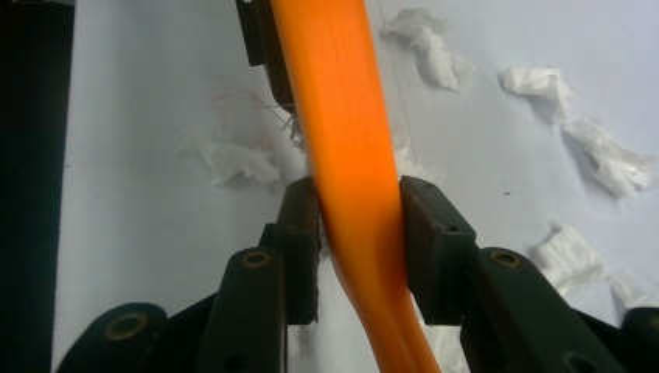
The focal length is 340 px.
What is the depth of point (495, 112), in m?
0.22
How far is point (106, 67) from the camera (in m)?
0.20
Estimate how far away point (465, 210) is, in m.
0.20
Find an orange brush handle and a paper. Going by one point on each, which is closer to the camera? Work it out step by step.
Orange brush handle: pixel (324, 30), depth: about 8.0 cm
Paper: pixel (527, 81), depth: about 22.2 cm
Depths: 8.0 < 22.2
Closer to the camera: orange brush handle
